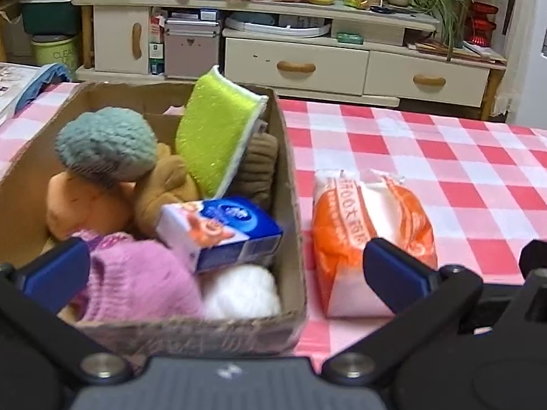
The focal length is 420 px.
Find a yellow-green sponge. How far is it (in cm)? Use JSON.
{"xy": [214, 128], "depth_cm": 31.6}
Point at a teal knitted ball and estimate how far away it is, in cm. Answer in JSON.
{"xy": [105, 145], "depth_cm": 27.5}
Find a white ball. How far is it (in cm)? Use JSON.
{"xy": [242, 292], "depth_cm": 23.9}
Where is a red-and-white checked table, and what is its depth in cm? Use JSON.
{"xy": [486, 159], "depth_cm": 49.5}
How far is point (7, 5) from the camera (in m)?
1.44
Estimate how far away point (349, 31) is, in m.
1.39
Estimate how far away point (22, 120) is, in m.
0.54
